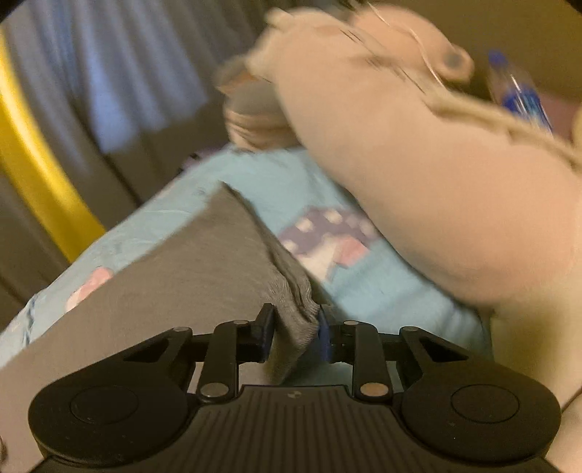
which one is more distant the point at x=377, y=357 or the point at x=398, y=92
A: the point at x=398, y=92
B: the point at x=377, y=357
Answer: A
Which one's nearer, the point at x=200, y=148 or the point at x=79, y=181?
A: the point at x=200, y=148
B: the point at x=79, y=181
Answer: B
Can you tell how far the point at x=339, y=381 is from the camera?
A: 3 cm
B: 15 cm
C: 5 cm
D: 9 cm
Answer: B
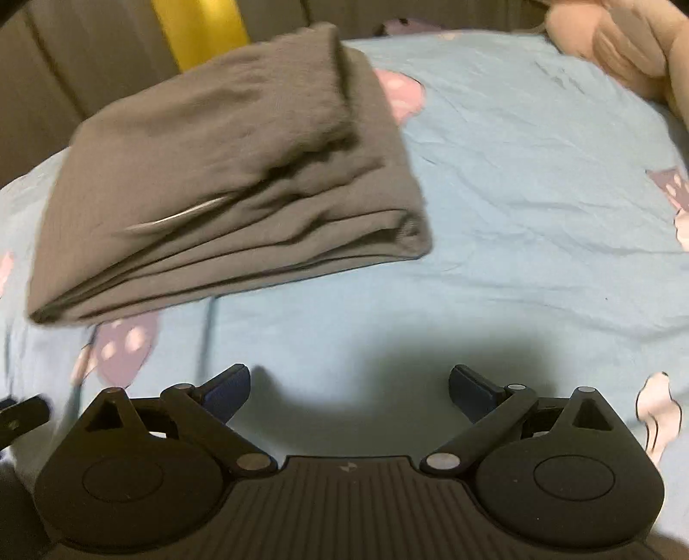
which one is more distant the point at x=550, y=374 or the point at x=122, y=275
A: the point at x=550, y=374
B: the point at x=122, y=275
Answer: B
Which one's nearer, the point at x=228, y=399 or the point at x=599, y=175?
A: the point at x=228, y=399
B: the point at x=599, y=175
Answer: A
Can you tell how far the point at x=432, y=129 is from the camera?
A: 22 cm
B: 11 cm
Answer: A
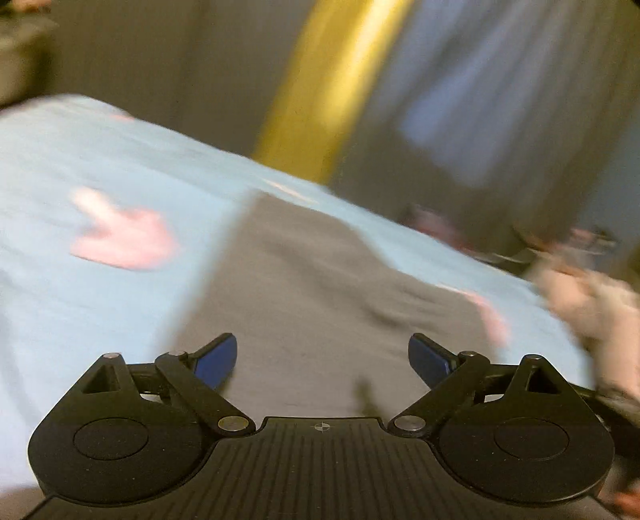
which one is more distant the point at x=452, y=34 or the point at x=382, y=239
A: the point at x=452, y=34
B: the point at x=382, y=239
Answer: A
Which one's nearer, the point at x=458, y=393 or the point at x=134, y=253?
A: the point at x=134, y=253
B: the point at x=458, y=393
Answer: B
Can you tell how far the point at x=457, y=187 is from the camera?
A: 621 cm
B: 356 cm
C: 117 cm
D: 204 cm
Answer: C
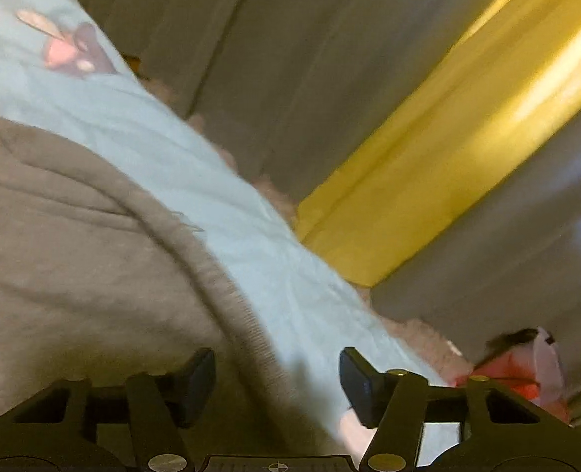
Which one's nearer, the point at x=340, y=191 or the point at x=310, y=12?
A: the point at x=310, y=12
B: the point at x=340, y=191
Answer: A
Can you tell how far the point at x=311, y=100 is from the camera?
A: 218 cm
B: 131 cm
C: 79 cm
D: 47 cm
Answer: C
